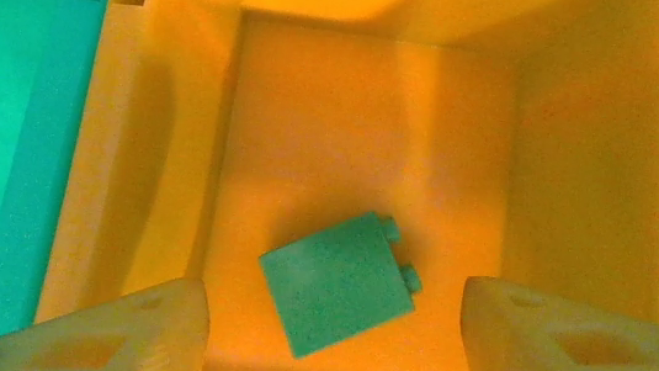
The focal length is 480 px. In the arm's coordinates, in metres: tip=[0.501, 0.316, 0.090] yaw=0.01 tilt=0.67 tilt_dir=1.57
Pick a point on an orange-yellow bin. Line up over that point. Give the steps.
Orange-yellow bin: at (142, 132)
Spot straight below the gripper: (331, 275)
Gap right in the image ≈ -0.040 m
Gap up in the image ≈ 0.033 m
Image right, in the arm's axes = (cos(yaw), sin(yaw)) = (cos(0.01), sin(0.01)) = (1.000, 0.010)
Image up, in the arm's axes = (-sin(yaw), cos(yaw)) = (-0.010, 1.000)
Move = gap right · image right + gap up · image up = -0.040 · (1.000, 0.010) + 0.033 · (-0.010, 1.000) = (-0.040, 0.033) m
Target = tip + move = (0.501, 0.316) + (-0.040, 0.033) = (0.461, 0.349) m
Length of the move = √((-0.040)² + 0.033²) = 0.052 m
Lined up already (within 0.02 m)? 0.052 ≥ 0.02, so no
